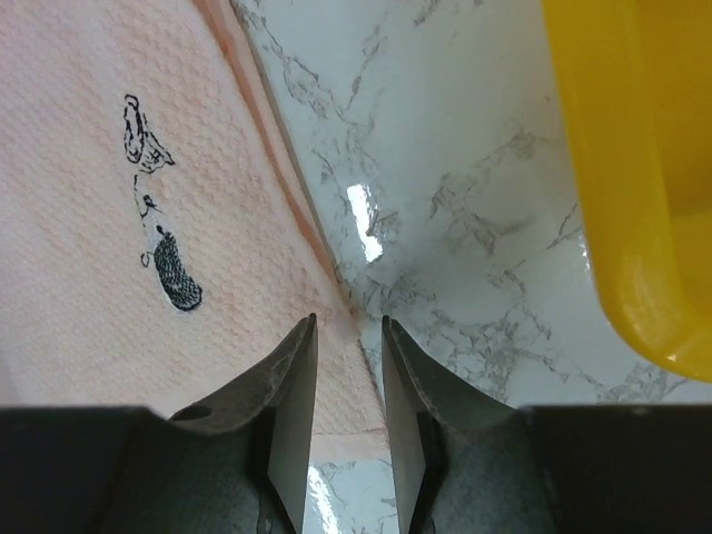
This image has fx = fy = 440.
<question>How far must you still advance to be level with the towel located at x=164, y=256? Use centimeters. No need to be exact. Digits only.</question>
<answer>4</answer>
<question>Where is the towel left-right relative to the gripper fingers, and how far? Use centimeters. No need to be exact. Digits only. Positive means right.</question>
<answer>-8</answer>
<question>Relative to my fingertips, how far to the side is the yellow tray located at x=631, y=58? Use centimeters. No need to be exact. Digits only. Use signs: + is right.</question>
<answer>4</answer>
<question>Estimate how far from the lens the yellow tray is. Use centimeters. No need to be exact. Digits only.</question>
<answer>6</answer>
